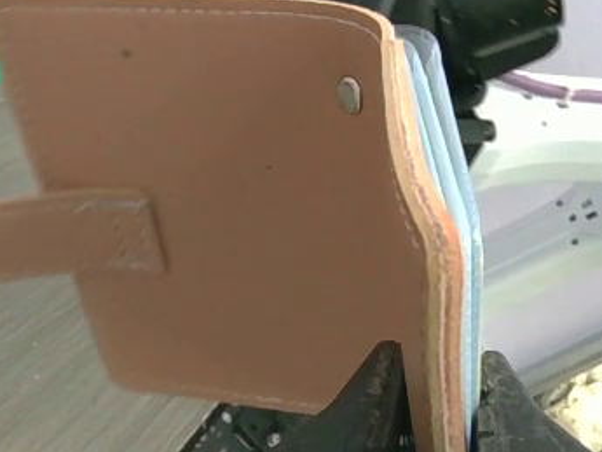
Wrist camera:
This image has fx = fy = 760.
Can you see whether the spot at x=541, y=323 or the spot at x=403, y=65 is farther from the camera? Tell me briefly.

Probably the spot at x=541, y=323.

Estimate how far from the lens the spot at x=98, y=400 is. No need to be exact. Tell me briefly.

22 inches.

i need the depth for the spot at x=472, y=88
No need to be exact. Tell me briefly.

About 13 inches.

